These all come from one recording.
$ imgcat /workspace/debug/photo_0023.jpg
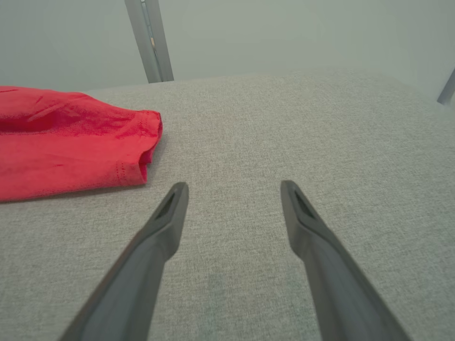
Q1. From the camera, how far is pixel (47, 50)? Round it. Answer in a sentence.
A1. The depth is 0.58 m.

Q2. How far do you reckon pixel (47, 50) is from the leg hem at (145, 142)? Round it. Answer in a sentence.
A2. I get 0.60 m.

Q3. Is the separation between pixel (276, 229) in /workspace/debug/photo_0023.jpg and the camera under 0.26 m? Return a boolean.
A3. true

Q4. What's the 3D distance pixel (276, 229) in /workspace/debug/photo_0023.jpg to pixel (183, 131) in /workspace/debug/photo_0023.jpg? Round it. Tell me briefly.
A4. Around 0.15 m, point to point.

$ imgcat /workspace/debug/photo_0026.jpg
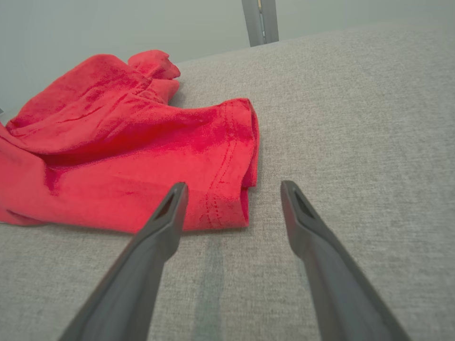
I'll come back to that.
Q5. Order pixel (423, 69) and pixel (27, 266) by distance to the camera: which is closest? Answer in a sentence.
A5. Pixel (27, 266) is closest.

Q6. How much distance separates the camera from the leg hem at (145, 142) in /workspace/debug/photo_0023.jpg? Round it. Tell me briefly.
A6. About 0.22 m.

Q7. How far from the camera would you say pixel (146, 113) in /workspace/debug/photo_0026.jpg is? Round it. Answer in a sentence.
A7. Pixel (146, 113) in /workspace/debug/photo_0026.jpg sits about 0.16 m away.

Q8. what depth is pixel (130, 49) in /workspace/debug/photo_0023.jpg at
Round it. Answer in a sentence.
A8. That's 0.61 m.

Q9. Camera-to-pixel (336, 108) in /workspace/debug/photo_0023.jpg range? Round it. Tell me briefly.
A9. Around 0.29 m.

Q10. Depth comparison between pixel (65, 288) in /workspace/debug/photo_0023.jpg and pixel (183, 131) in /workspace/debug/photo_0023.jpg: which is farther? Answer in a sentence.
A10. Pixel (183, 131) in /workspace/debug/photo_0023.jpg is the more distant one.

